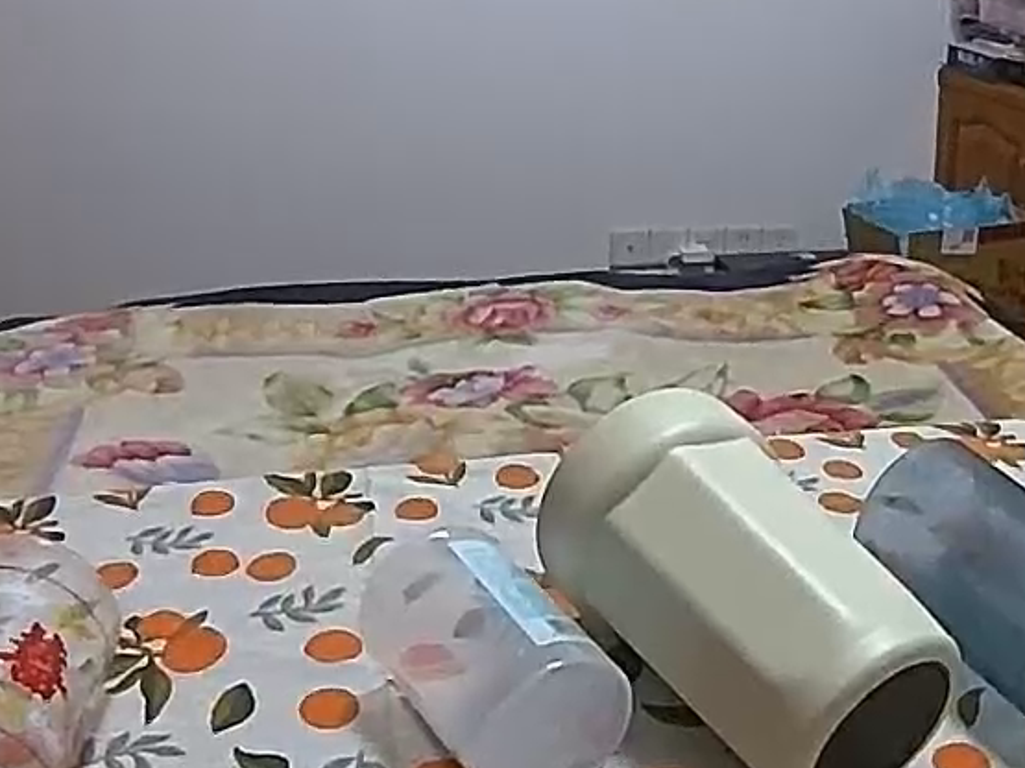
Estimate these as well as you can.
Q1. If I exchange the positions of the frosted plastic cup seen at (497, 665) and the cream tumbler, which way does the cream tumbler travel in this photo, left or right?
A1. Left

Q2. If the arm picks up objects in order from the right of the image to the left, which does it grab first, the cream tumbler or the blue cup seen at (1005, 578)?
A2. The blue cup

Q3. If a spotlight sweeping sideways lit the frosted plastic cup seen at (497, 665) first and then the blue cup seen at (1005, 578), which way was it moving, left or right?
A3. Right

